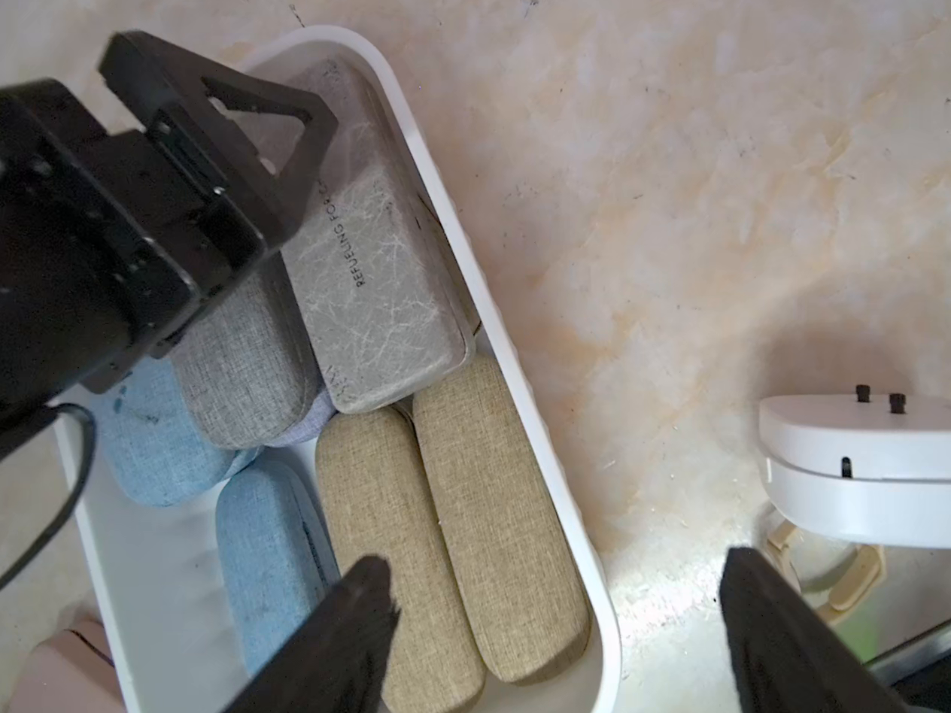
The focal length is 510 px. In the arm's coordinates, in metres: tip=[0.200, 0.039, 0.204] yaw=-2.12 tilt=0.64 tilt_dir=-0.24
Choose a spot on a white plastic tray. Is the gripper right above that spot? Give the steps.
White plastic tray: pixel (153, 565)
Spot straight below the gripper: (630, 457)
Error right in the picture ~ -0.267 m
Error up in the picture ~ -0.059 m
Picture right, in the arm's axes = (cos(yaw), sin(yaw)) = (cos(-2.12), sin(-2.12)) = (-0.522, -0.853)
Picture up, in the arm's axes = (-sin(yaw), cos(yaw)) = (0.853, -0.522)
Move = error right * picture right + error up * picture up = -0.267 * (-0.522, -0.853) + (-0.059) * (0.853, -0.522) = (0.089, 0.259) m
Target = tip + move = (0.200, 0.039) + (0.089, 0.259) = (0.289, 0.298) m
Distance to move = sqrt(0.089**2 + 0.259**2) = 0.274 m
Lined up (within 0.02 m)? 0.274 >= 0.02, so no
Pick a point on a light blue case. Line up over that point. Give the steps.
Light blue case: pixel (274, 549)
Spot straight below the gripper: (630, 457)
Error right in the picture ~ -0.198 m
Error up in the picture ~ -0.050 m
Picture right, in the arm's axes = (cos(yaw), sin(yaw)) = (cos(-2.12), sin(-2.12)) = (-0.522, -0.853)
Picture up, in the arm's axes = (-sin(yaw), cos(yaw)) = (0.853, -0.522)
Move = error right * picture right + error up * picture up = -0.198 * (-0.522, -0.853) + (-0.050) * (0.853, -0.522) = (0.061, 0.195) m
Target = tip + move = (0.200, 0.039) + (0.061, 0.195) = (0.261, 0.234) m
Distance to move = sqrt(0.061**2 + 0.195**2) = 0.204 m
Lined up already (within 0.02 m)? 0.204 >= 0.02, so no
